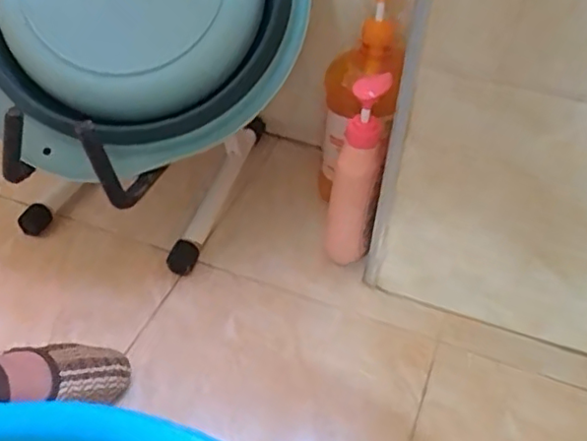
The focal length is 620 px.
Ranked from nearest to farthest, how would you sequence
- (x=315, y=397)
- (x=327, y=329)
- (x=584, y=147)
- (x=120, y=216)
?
(x=584, y=147) → (x=315, y=397) → (x=327, y=329) → (x=120, y=216)

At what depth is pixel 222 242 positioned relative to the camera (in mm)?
773

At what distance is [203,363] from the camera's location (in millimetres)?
638

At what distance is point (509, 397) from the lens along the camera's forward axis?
616 millimetres

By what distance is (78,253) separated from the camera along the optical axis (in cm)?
75.0

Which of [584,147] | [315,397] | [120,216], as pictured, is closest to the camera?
[584,147]

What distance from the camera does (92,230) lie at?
0.778 m

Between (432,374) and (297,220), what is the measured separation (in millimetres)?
272

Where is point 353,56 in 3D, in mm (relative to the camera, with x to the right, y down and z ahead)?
(69, -190, 719)

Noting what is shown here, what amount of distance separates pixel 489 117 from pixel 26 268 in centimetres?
53.9

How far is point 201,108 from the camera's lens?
0.670 meters

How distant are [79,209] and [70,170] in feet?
0.498

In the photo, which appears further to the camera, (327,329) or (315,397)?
(327,329)

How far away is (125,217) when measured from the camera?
2.633 ft

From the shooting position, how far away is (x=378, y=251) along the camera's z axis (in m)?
0.691

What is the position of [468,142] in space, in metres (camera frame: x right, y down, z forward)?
(0.154, -0.069, 0.550)

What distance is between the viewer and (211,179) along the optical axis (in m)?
0.846

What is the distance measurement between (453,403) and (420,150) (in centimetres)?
24.9

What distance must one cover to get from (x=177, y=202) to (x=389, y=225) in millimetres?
306

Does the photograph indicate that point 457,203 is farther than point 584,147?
Yes

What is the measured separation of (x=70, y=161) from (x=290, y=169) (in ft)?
1.052

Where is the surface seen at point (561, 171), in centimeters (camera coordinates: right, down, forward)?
(23.2, -4.2, 53.7)

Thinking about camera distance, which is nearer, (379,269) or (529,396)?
(529,396)
